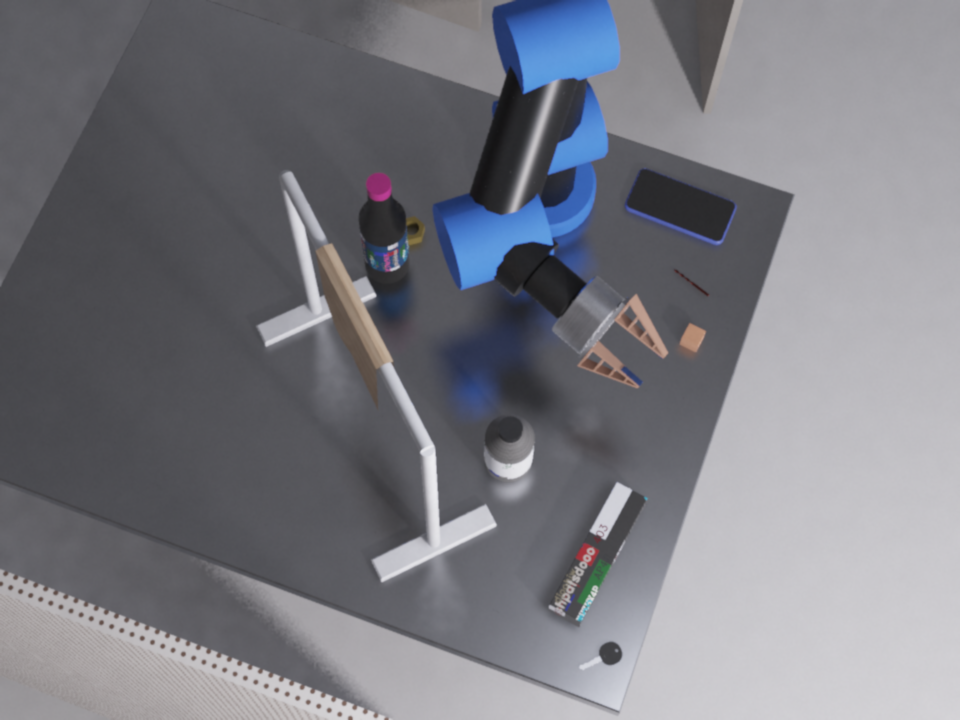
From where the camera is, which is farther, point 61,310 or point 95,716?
point 95,716

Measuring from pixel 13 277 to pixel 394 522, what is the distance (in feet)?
2.019

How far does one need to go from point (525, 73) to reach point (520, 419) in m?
0.431

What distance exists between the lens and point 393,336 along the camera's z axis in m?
2.098

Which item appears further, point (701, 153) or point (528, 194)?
point (701, 153)

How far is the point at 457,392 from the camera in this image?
2.070 m

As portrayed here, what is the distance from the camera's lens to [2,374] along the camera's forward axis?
2.074 metres

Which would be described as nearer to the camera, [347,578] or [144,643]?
[144,643]

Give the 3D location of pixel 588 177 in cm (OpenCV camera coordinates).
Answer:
(14.6, -24.6, 214.6)

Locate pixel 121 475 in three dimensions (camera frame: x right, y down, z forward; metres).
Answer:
(-0.457, 0.147, 2.026)

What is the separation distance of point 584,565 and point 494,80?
128.6 cm

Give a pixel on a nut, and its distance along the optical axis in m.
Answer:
(417, 225), 2.143 m

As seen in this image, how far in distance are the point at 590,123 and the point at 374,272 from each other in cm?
35.4

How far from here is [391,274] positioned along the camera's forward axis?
6.887 feet

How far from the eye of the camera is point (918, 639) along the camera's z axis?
2.602 metres

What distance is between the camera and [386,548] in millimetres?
1995

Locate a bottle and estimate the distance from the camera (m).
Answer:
(508,448), 1.935 m

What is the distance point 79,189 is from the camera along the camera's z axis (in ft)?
7.124

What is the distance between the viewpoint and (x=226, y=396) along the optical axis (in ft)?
6.776
